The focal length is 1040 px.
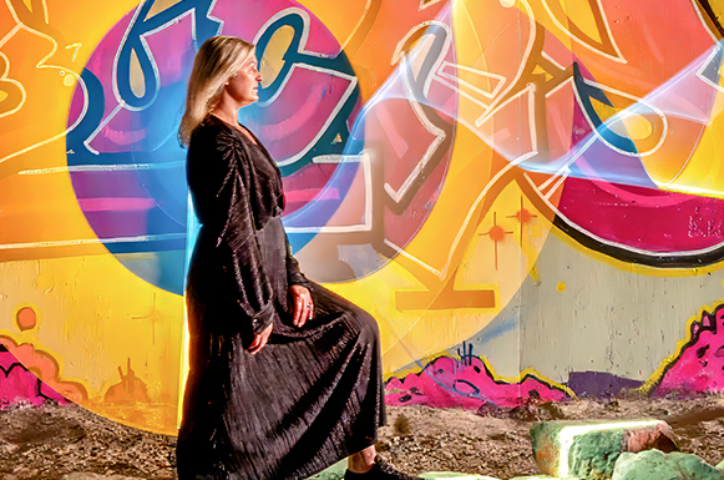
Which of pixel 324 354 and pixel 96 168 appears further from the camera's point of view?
pixel 96 168

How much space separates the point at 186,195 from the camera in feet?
19.4

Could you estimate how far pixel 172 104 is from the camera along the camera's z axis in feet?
19.5

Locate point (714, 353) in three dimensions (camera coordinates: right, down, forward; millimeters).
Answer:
(2128, 684, 6185)

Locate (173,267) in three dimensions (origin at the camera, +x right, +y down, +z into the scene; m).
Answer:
(-1.06, 0.15, 5.97)

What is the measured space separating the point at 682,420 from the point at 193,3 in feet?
11.9

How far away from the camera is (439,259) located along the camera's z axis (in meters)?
6.04

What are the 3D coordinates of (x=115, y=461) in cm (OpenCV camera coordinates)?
(-127, 115, 548)

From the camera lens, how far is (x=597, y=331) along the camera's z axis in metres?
6.13

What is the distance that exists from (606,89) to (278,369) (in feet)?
9.72

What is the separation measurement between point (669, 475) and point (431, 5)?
9.86 feet

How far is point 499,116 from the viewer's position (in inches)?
237

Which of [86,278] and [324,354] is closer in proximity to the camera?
[324,354]

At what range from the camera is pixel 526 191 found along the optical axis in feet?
19.9

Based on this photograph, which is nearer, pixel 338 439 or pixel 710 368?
pixel 338 439

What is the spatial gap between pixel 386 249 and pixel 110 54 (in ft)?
6.22

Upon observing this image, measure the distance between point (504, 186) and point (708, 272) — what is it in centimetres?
136

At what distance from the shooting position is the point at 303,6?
5936mm

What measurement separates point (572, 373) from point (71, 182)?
3.08 metres

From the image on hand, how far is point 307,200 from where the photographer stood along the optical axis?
5.98 m

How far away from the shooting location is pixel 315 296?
4414 mm
